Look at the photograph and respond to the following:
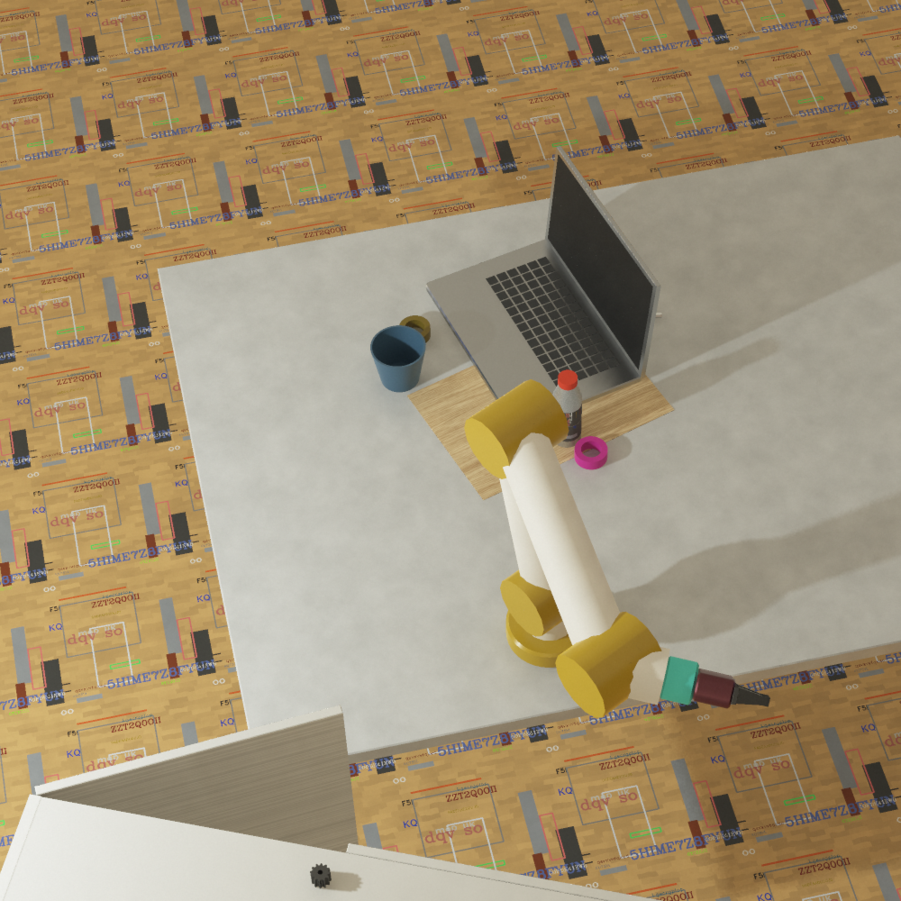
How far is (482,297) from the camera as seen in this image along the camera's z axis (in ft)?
12.868

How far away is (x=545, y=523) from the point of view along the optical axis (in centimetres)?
313.2

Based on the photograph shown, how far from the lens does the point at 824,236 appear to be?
4004mm

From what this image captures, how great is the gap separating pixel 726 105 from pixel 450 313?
1.424 metres

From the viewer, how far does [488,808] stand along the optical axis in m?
4.057

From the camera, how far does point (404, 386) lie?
12.486 feet

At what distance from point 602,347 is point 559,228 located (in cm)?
22.4

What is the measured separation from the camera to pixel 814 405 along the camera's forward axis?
3.780m

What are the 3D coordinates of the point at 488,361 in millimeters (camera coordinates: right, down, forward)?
(62, -143, 3837)

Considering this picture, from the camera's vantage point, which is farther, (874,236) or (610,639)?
(874,236)

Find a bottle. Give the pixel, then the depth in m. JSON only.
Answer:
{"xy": [569, 405], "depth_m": 3.660}

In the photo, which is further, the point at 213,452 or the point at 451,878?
the point at 213,452

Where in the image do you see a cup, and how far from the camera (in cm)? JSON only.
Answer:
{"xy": [398, 357], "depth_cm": 384.5}

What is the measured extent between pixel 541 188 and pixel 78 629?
1.382m

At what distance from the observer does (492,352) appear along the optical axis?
384.9 cm

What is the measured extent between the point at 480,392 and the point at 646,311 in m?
0.303

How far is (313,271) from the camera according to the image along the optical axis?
3986 mm

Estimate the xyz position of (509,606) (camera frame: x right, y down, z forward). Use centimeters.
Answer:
(8.5, 22.6, 345.2)

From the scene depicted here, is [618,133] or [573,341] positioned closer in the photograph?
[573,341]
